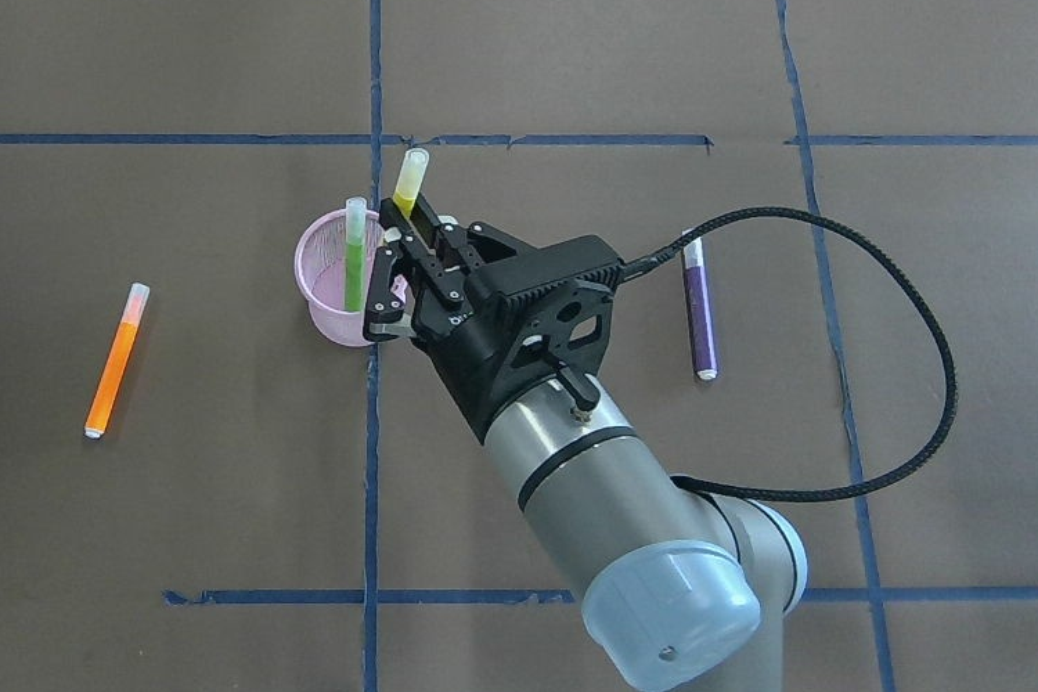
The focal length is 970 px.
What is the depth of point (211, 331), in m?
0.830
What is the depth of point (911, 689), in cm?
73.7
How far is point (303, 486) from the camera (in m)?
0.786
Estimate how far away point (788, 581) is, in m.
0.548
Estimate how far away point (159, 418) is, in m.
0.807
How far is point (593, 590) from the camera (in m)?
0.466
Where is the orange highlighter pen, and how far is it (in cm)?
(139, 292), 83.5 cm
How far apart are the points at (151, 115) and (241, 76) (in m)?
0.092
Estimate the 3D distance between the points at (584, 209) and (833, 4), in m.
0.342
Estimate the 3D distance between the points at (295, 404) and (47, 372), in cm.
21.2
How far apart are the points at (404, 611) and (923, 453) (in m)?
0.437
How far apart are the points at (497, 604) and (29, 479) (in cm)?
39.0
